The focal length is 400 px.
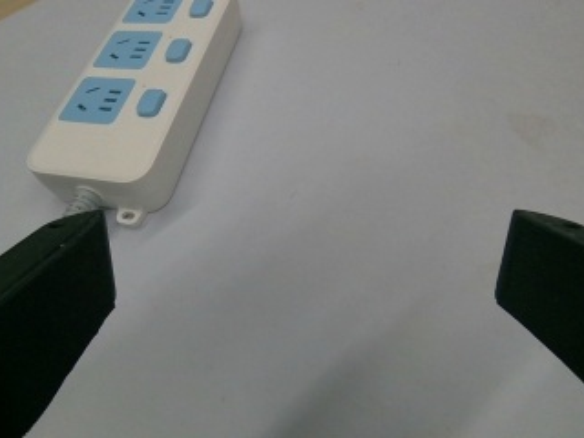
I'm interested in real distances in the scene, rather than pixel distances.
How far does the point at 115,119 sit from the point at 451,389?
0.645 ft

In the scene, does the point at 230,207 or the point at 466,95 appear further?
the point at 466,95

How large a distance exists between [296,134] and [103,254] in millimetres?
154

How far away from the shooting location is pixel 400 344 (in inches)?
6.30

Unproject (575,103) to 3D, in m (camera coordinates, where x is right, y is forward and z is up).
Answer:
(0.151, 0.216, 0.062)

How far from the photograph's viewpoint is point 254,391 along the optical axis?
156 mm

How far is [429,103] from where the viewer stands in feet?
0.737

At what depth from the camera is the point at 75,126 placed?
0.201 m

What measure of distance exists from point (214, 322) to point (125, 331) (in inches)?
1.61

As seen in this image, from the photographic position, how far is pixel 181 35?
0.232 m

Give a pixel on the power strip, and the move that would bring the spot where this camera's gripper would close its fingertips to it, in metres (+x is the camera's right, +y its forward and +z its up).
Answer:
(139, 101), offset (-0.085, 0.091, 0.063)

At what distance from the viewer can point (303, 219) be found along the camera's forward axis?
0.634 ft

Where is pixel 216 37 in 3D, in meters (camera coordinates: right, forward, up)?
(-0.046, 0.235, 0.109)

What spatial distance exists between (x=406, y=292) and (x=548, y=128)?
0.395ft

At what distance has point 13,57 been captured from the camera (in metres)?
0.289

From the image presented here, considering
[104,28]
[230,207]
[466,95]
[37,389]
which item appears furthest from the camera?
[104,28]

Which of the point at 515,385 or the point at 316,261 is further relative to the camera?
the point at 316,261

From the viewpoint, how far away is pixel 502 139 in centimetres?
20.7
